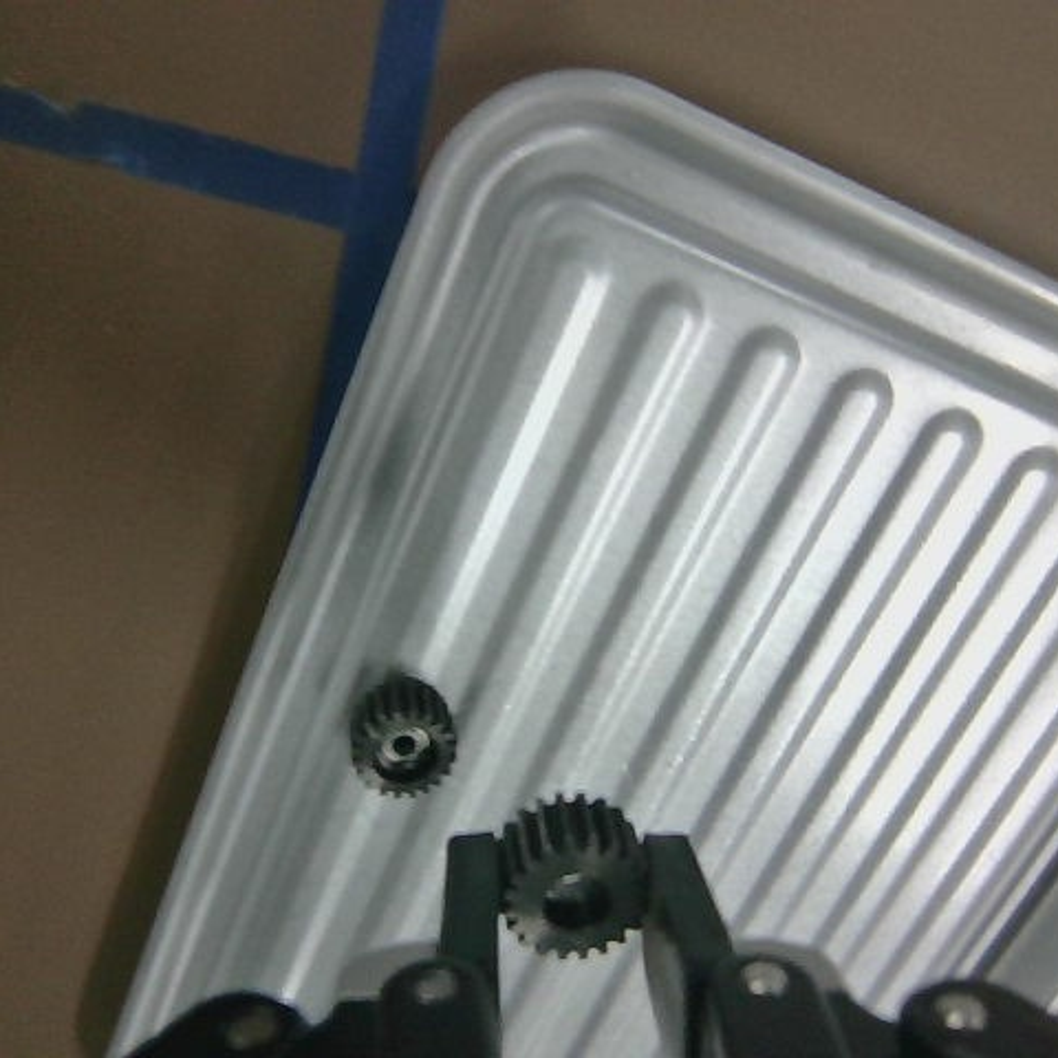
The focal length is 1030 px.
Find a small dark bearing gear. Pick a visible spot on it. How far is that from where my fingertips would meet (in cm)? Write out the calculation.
Where the fingertips would meet: at (569, 898), depth ≈ 16.0 cm
Small dark bearing gear: at (574, 865), depth ≈ 13.9 cm
Forward = object depth - fingertip depth = 13.9 - 16.0 = -2.1 cm
Right of the fingertips ≈ -0.1 cm
Down from the fingertips ≈ -1.2 cm
Distance = √(forward² + right² + down²) = √((-2.1)² + (-0.1)² + (-1.2)²) = 2.4 cm
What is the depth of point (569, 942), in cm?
13.7
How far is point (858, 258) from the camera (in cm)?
18.4
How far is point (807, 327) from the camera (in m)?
0.19
